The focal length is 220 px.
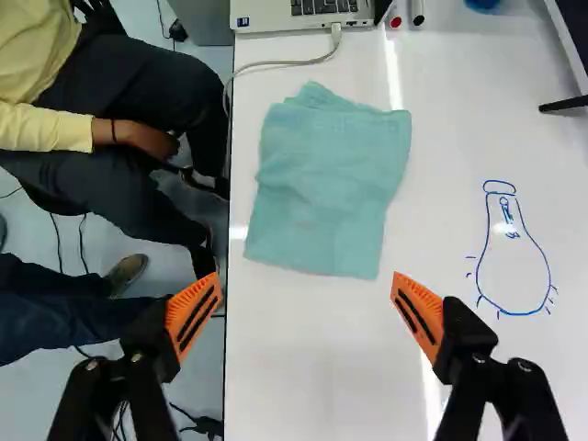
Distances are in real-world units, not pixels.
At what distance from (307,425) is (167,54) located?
75.3 centimetres

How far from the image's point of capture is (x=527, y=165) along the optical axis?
290 millimetres

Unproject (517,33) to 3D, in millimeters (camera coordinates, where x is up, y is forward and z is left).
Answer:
(318, 336, -350)

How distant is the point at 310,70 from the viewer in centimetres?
32.6

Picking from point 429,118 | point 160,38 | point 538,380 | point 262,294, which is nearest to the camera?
point 538,380

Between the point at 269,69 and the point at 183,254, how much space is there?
0.973 metres

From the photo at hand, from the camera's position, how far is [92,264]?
1.066m

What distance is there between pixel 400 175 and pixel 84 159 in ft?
2.200

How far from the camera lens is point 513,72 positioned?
32.1 centimetres

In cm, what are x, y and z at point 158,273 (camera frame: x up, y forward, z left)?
(-21.3, 104.7, 68.8)

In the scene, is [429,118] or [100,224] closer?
[429,118]

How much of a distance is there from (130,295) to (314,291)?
1153 millimetres

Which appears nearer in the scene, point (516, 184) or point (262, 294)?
point (262, 294)

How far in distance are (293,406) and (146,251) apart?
3.705ft

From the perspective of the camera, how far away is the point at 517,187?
284 mm

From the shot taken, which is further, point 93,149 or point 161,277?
point 161,277

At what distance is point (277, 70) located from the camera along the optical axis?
1.072 feet

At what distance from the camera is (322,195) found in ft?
0.840

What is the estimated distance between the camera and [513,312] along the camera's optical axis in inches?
9.90

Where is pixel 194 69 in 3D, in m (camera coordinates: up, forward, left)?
(0.378, 0.516, 0.257)

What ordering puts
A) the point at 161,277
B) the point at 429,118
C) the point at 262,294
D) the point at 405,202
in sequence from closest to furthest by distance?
the point at 262,294 → the point at 405,202 → the point at 429,118 → the point at 161,277

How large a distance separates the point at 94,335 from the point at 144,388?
2.473ft

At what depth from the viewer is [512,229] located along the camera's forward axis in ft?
0.895
